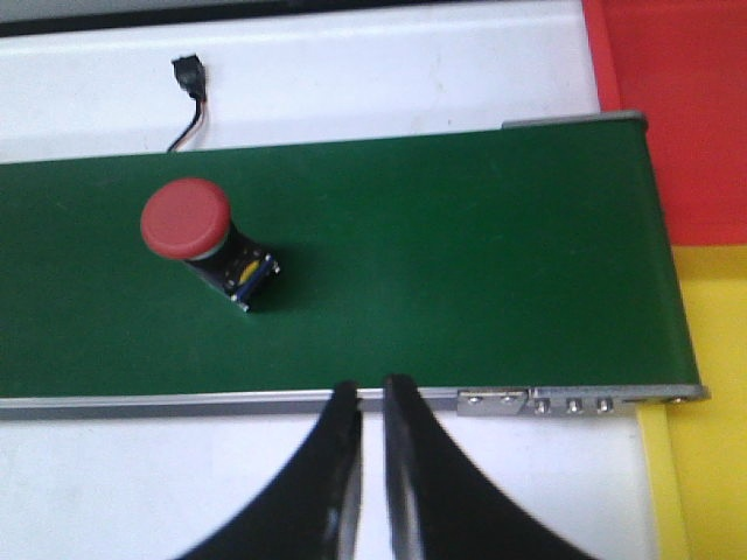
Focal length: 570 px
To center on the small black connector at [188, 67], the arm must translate left.
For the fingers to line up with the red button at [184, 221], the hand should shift 0.080m to the left.
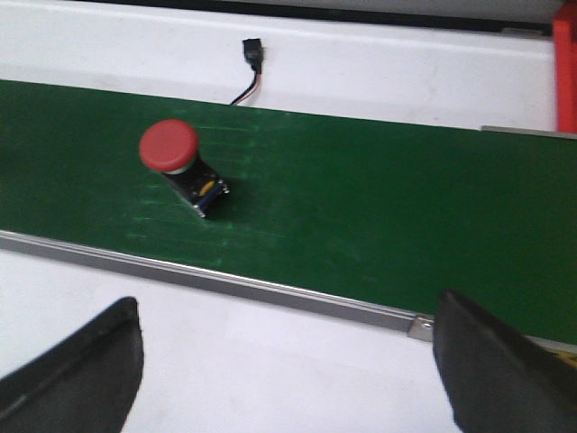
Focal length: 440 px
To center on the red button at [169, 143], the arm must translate left.
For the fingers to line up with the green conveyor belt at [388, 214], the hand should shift 0.070m to the right.
